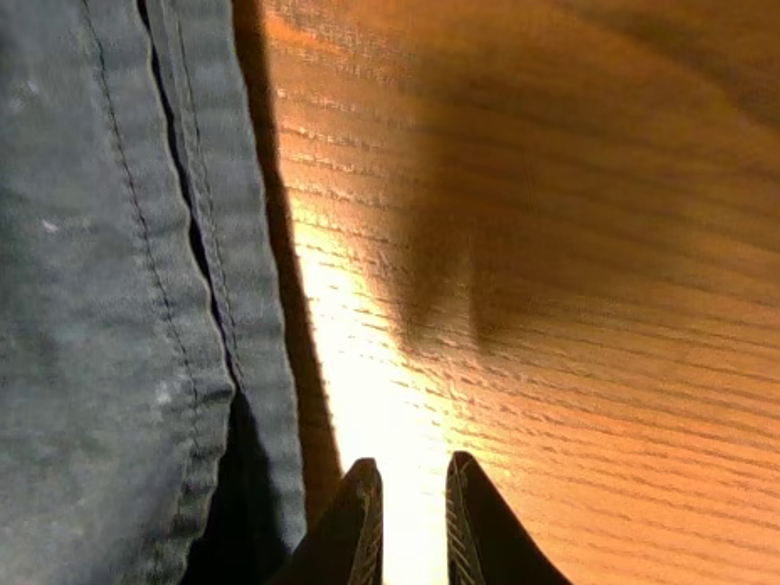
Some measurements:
Tell me the up/down offset of the cloth @ (84, 362) relative to the end effector's line of sight in the wrist image. Use centimetres. up by 1.2 cm
To grab the cloth @ (84, 362), do I steer left or right? left
How far ahead of the fingertips, along the gripper's axis, is the cloth @ (84, 362)? Use centimetres. 2.6 cm
